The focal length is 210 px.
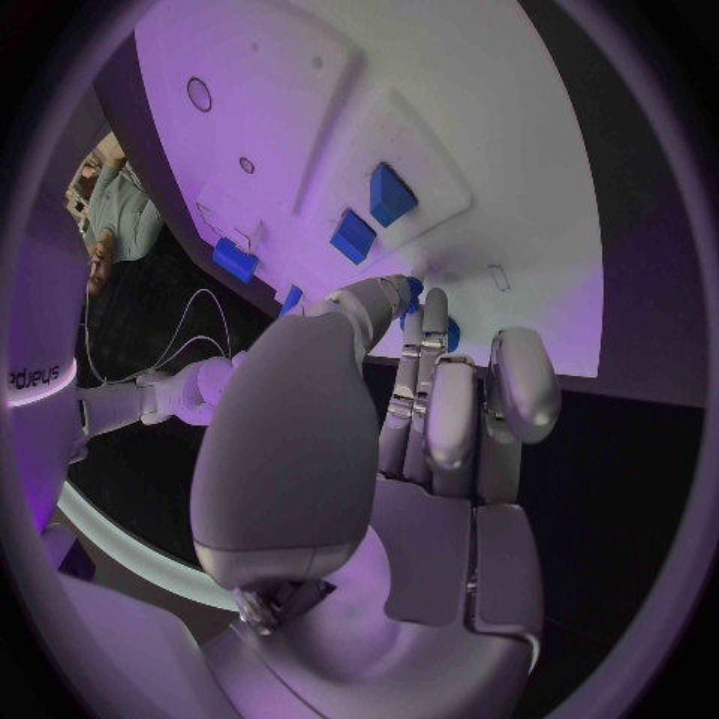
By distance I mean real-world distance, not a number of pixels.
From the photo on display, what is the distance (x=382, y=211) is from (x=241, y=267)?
0.237 metres

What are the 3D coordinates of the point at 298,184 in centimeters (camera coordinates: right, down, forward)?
(-3.9, -8.6, 10.4)

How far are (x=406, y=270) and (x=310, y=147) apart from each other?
93mm

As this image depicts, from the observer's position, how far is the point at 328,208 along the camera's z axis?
113 mm

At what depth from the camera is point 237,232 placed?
0.162m

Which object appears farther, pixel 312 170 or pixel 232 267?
pixel 232 267

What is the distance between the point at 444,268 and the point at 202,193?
221mm

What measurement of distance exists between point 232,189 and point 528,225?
0.697 ft

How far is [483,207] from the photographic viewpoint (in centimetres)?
7.6

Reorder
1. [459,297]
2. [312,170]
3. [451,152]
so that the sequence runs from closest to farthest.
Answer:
1. [451,152]
2. [312,170]
3. [459,297]

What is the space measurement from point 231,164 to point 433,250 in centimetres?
15.1

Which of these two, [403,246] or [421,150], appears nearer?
[421,150]

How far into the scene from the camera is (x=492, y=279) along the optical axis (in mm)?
108

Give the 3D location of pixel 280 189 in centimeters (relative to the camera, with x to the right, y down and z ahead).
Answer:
(-5.5, -9.2, 11.2)

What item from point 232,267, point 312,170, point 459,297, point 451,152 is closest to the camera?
point 451,152

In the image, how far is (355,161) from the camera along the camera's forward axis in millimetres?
78

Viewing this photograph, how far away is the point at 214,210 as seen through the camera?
0.469 feet

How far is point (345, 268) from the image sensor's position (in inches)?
7.00

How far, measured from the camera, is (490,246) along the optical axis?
3.55 inches

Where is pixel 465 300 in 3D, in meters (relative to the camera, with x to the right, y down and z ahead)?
(0.076, -0.036, 0.138)

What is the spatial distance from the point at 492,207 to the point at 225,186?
0.202 metres

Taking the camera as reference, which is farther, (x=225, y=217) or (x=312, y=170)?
(x=225, y=217)

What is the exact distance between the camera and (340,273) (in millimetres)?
189
